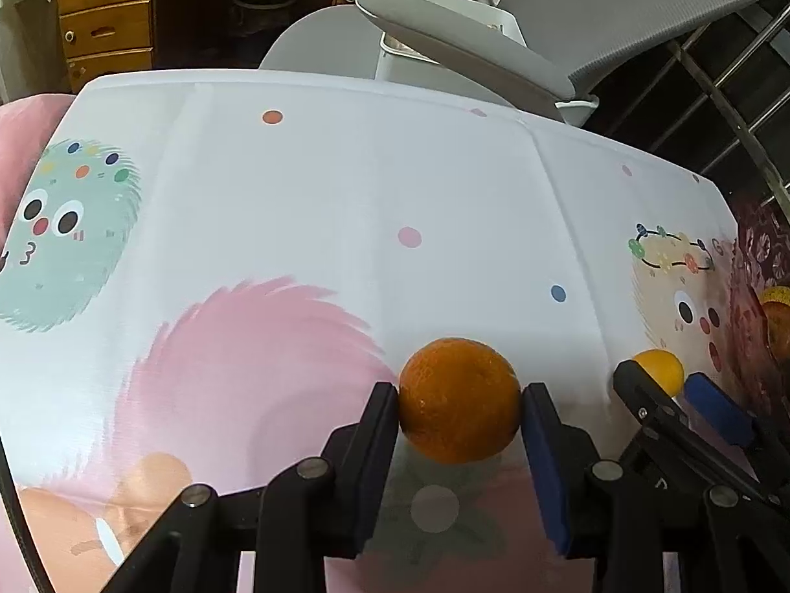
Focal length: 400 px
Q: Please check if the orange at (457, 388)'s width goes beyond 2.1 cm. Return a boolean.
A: true
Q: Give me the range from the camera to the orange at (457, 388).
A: 11.0 cm
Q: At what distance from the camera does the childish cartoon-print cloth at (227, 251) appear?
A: 16.0 cm
